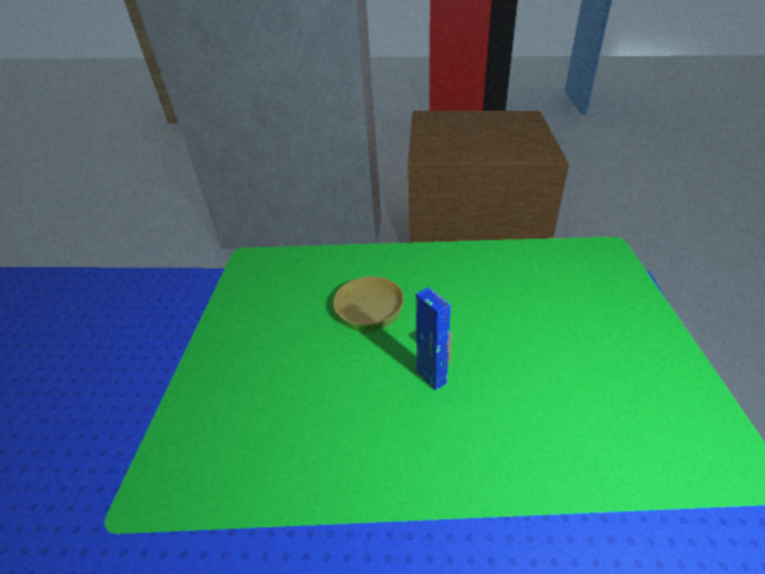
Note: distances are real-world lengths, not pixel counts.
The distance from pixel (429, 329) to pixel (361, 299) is 19.7 cm.
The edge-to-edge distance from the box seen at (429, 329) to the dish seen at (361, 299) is 8.2 cm.
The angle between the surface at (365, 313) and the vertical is 90°.
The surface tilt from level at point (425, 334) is 90°.
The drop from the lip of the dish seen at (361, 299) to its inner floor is 1.4 cm.
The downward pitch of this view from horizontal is 42°.
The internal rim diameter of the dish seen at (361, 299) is 9.6 cm.
